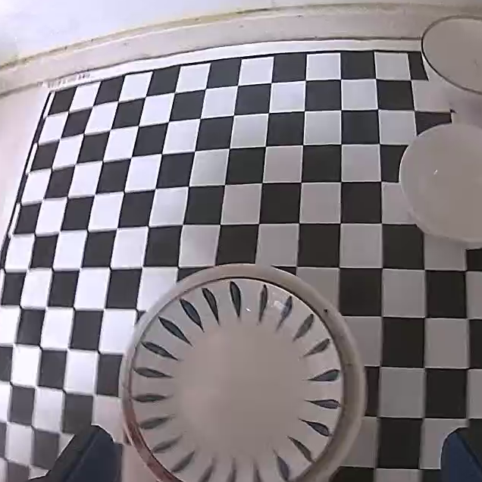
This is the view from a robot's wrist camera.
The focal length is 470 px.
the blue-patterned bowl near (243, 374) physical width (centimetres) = 22.1
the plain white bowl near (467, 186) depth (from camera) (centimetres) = 41.1
